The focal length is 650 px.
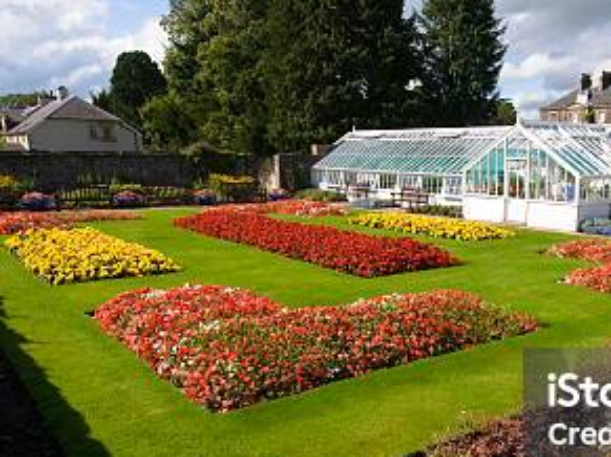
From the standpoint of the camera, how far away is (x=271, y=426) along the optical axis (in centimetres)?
706

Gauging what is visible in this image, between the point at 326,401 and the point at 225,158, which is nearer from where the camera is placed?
the point at 326,401

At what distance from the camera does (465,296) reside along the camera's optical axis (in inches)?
428

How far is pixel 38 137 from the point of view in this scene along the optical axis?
57.3m

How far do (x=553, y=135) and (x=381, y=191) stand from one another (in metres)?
10.1

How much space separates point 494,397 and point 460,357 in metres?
1.50

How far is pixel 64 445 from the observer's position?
688cm

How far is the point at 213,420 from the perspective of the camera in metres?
7.33

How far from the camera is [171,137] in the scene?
57408 mm

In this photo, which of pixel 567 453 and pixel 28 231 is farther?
pixel 28 231

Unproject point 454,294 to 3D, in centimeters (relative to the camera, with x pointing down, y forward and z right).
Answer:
(114, 1098, 257)

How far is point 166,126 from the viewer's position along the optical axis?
185 ft

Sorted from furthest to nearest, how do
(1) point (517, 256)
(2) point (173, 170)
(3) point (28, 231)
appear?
(2) point (173, 170) → (3) point (28, 231) → (1) point (517, 256)

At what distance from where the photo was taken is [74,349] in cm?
1020

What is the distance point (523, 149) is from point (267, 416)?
19980 millimetres

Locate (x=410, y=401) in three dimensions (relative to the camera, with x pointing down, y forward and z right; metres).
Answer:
(2.03, 7.46, 1.23)

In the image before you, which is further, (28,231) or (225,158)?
(225,158)

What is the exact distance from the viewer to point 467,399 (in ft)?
24.3

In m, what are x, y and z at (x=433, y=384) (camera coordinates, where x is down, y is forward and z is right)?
(1.96, 7.97, 1.61)

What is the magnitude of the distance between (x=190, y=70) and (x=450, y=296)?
47868 millimetres

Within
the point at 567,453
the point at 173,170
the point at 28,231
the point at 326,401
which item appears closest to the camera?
the point at 567,453

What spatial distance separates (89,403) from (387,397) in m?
3.47

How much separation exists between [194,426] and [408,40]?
1653 inches
